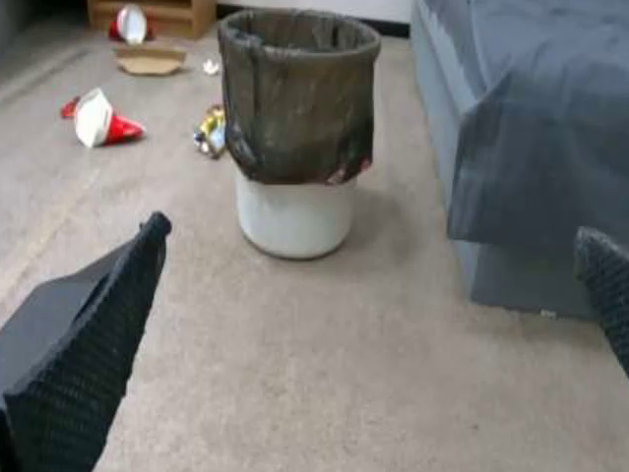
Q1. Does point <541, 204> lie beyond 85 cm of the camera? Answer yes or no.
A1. no

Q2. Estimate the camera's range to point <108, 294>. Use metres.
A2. ~0.095 m

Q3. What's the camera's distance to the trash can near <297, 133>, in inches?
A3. ~27.6 in

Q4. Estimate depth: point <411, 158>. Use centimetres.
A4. ~113.1 cm

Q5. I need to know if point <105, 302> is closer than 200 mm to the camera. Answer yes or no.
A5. yes

